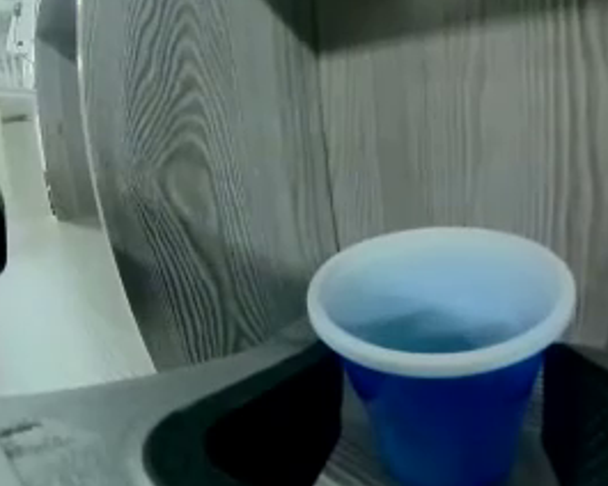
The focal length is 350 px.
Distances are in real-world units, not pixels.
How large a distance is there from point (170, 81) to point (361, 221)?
0.422 ft

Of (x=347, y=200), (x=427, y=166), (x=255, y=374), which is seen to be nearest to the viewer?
(x=255, y=374)

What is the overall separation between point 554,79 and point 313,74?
14.3cm

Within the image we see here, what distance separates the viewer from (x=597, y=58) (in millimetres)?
84

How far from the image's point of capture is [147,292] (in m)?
0.174

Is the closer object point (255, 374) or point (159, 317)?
point (255, 374)

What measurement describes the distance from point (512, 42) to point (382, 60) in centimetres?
7.3

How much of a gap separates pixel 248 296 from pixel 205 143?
8.8 cm

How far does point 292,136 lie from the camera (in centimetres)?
20.7

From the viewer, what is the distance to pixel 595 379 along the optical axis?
2.21 inches

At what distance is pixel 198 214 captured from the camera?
0.598 ft

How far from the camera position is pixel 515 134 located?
0.122 meters

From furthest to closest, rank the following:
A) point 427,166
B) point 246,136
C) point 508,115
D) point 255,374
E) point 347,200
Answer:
point 347,200 → point 246,136 → point 427,166 → point 508,115 → point 255,374

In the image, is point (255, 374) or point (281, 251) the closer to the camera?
point (255, 374)

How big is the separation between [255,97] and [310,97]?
0.038 m

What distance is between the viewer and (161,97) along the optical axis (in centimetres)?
15.7

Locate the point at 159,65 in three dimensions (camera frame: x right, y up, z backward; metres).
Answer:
(-0.071, 0.077, -0.152)

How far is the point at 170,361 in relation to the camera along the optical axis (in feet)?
0.612

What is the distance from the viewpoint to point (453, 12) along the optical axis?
124mm

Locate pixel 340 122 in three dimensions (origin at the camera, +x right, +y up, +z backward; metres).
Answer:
(0.019, 0.071, -0.200)

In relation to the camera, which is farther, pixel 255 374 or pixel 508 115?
pixel 508 115

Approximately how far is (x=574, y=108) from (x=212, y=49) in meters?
0.173

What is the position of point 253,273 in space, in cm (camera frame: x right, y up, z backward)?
(-2.9, -1.8, -21.0)
